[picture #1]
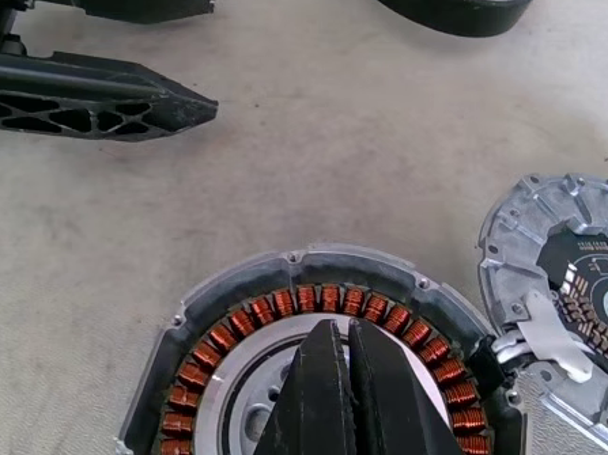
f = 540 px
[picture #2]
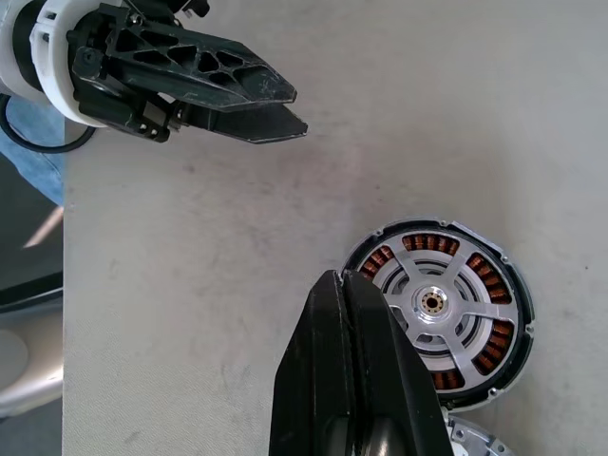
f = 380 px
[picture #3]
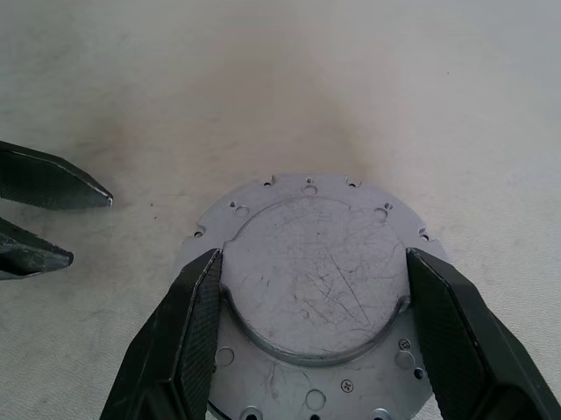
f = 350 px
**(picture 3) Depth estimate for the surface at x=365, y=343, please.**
8.4 cm

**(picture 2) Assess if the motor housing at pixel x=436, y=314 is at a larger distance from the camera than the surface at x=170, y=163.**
No

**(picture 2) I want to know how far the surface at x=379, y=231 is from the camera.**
17.3 cm

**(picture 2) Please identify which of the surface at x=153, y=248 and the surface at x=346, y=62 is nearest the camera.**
The surface at x=153, y=248

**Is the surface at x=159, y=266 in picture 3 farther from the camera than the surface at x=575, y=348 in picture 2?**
No

